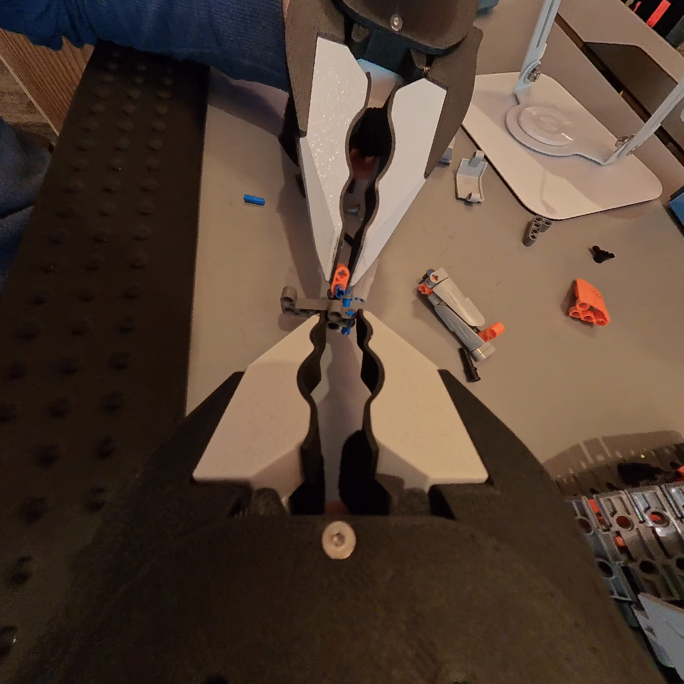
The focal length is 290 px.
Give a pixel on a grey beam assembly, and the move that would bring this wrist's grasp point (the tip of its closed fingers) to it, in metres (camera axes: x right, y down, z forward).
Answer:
(309, 304), offset (-0.018, -0.005, 0.002)

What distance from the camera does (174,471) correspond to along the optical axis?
0.06 m

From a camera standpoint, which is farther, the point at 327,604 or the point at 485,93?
the point at 485,93

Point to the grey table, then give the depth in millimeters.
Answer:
[244,314], 192 millimeters

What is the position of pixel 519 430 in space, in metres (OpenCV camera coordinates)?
(0.111, 0.055, 0.179)

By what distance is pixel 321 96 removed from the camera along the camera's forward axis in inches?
5.05

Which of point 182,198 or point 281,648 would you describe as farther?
point 182,198

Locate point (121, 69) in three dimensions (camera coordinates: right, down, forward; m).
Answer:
(-0.194, -0.239, 0.252)

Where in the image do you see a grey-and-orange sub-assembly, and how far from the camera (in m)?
(459,318), 0.189 m

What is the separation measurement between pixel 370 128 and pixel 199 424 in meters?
0.17

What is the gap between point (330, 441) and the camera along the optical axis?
0.17m

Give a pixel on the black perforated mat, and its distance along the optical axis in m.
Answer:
(100, 259), 0.175 m

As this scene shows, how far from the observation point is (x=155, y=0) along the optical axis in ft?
0.70

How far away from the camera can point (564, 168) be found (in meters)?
0.29

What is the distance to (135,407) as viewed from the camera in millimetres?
144

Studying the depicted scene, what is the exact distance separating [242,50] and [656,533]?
385mm

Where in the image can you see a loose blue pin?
[254,200]

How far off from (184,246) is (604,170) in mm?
401

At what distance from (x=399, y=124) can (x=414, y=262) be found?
0.10 meters

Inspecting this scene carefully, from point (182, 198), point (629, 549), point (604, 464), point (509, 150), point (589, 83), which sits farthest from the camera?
point (589, 83)

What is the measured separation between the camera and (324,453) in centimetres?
16.2

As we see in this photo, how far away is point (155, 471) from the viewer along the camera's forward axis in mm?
64

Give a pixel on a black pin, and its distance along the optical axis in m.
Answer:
(468, 366), 0.187 m
